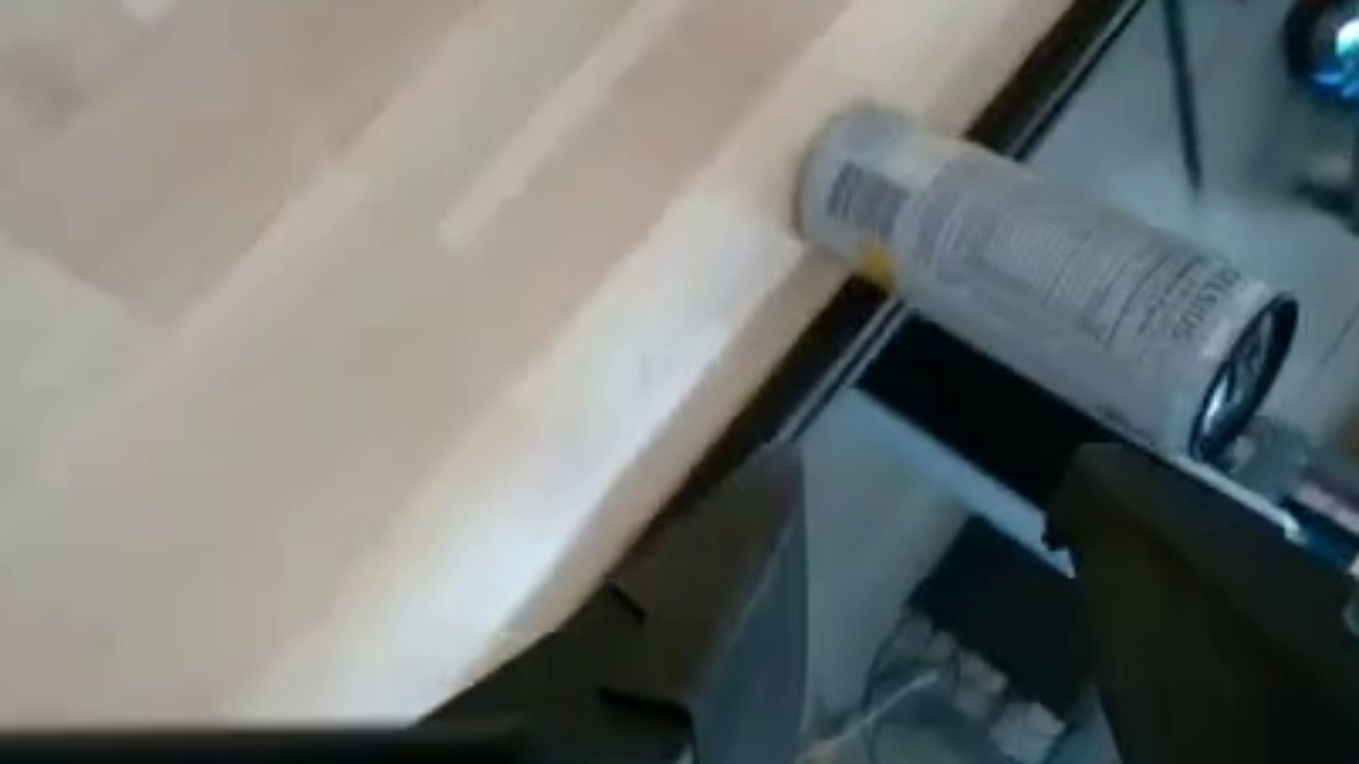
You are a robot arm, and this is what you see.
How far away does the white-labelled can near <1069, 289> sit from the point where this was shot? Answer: 31.1 cm.
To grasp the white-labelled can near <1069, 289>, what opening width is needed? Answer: 5.4 cm.
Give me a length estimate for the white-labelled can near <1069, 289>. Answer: 16.0 cm.
